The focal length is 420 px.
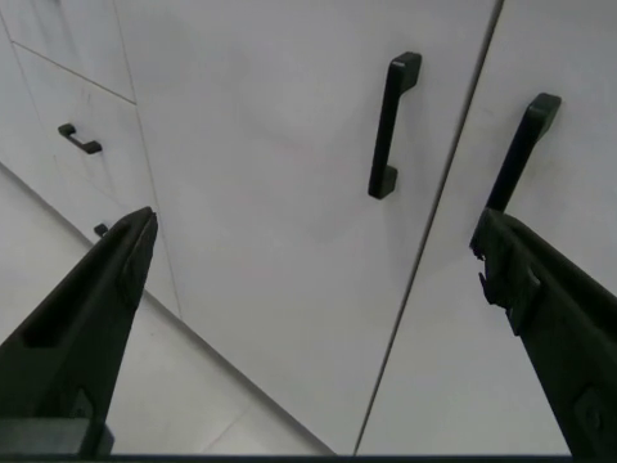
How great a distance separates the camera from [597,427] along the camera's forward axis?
74 millimetres

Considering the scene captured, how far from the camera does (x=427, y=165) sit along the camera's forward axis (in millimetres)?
291

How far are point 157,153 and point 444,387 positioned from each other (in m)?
0.427

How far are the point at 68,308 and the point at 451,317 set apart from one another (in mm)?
313

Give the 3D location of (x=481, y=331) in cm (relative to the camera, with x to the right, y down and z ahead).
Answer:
(13.3, 7.7, 33.0)

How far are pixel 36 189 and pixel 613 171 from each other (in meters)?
1.169

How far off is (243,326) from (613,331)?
566 mm

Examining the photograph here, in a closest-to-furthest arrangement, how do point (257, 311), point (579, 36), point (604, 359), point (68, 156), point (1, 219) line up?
point (604, 359)
point (579, 36)
point (257, 311)
point (68, 156)
point (1, 219)

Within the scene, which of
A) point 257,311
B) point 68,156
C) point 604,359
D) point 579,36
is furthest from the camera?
point 68,156

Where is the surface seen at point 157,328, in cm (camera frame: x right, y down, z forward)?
(-32.4, 20.7, 88.1)

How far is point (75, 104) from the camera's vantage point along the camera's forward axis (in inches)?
24.83

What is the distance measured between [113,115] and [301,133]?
1.121ft

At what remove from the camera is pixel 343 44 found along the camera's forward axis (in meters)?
0.287

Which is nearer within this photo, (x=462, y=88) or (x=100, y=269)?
(x=100, y=269)

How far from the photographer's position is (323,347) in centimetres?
49.5

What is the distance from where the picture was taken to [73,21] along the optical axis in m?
0.508

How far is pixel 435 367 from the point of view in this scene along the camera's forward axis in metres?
0.384

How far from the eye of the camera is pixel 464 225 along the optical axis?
29.6cm

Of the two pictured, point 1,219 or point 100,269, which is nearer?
point 100,269

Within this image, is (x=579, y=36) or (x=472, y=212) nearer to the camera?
(x=579, y=36)

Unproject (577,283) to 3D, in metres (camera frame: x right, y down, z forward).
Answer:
(0.056, 0.011, 0.089)

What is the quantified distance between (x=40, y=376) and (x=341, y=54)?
0.278 m

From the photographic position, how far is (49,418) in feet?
0.199
